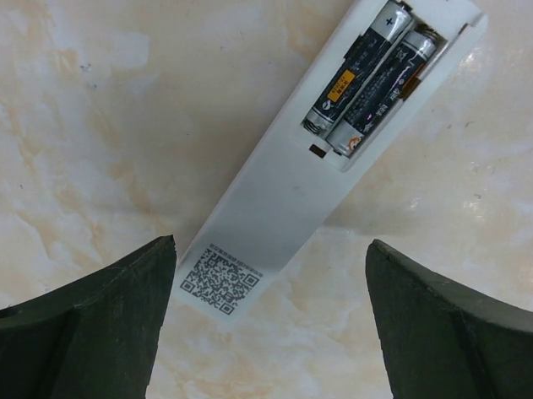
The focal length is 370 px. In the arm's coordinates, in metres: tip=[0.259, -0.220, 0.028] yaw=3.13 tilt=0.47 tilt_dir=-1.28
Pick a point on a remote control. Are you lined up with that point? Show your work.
Remote control: at (275, 186)
Spot straight below the gripper: (266, 249)
Gap right in the picture: about 0.004 m
Gap up in the picture: about 0.029 m
Picture right, in the arm's axes = (cos(yaw), sin(yaw)) = (cos(3.13), sin(3.13)) = (-1.000, 0.012)
Picture up, in the arm's axes = (-sin(yaw), cos(yaw)) = (-0.012, -1.000)
Move = gap right * picture right + gap up * picture up = 0.004 * (-1.000, 0.012) + 0.029 * (-0.012, -1.000) = (-0.004, -0.029) m
Target = tip + move = (0.259, -0.220) + (-0.004, -0.029) = (0.255, -0.249) m
Length of the move = sqrt((-0.004)^2 + (-0.029)^2) = 0.029 m
Lined up (within 0.02 m)? 0.029 >= 0.02, so no
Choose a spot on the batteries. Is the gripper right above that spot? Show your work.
Batteries: at (372, 80)
Spot straight below the gripper: (266, 249)
Gap right in the picture: about 0.034 m
Gap up in the picture: about 0.066 m
Picture right, in the arm's axes = (cos(yaw), sin(yaw)) = (cos(3.13), sin(3.13)) = (-1.000, 0.012)
Picture up, in the arm's axes = (-sin(yaw), cos(yaw)) = (-0.012, -1.000)
Move = gap right * picture right + gap up * picture up = 0.034 * (-1.000, 0.012) + 0.066 * (-0.012, -1.000) = (-0.035, -0.066) m
Target = tip + move = (0.259, -0.220) + (-0.035, -0.066) = (0.224, -0.286) m
Length of the move = sqrt((-0.035)^2 + (-0.066)^2) = 0.075 m
Lined up (within 0.02 m)? 0.075 >= 0.02, so no
